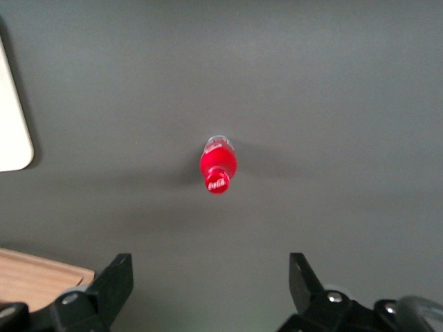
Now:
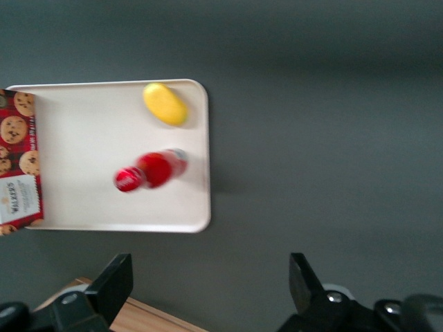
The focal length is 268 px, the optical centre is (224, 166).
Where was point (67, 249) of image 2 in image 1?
out of view
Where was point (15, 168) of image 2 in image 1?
out of view
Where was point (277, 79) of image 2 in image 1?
out of view
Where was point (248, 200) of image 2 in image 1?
[69, 131]
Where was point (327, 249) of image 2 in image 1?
[155, 172]
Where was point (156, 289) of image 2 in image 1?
[1, 230]
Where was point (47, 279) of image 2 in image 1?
out of view
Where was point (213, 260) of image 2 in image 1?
[49, 195]
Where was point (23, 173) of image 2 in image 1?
out of view
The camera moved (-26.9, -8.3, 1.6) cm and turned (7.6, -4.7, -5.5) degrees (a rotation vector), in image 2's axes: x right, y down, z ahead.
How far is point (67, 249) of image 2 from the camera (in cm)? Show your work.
Match in image 1: out of view, so can't triangulate
Depth by eye ≈ 51.1 cm
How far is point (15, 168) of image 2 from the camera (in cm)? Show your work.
Match in image 1: out of view, so can't triangulate
Depth by eye ≈ 45.1 cm
